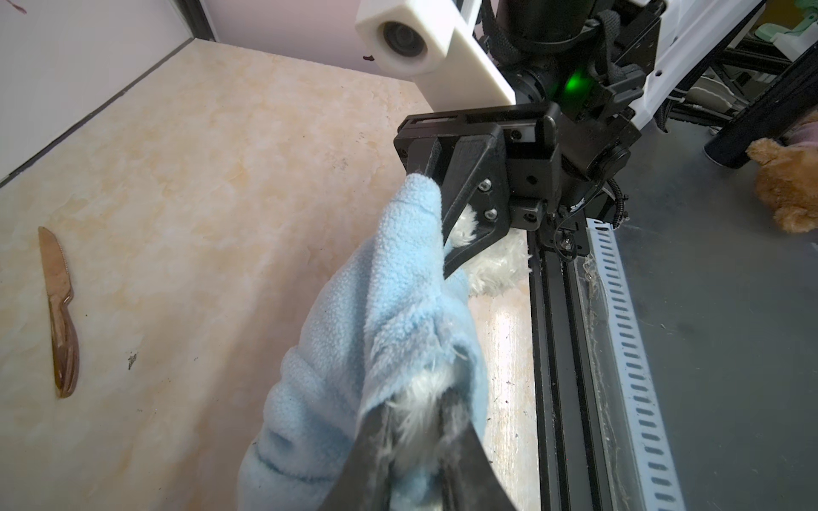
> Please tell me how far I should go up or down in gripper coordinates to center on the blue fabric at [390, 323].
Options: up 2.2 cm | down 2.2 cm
up 2.2 cm
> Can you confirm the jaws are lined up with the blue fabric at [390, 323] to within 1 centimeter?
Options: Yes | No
No
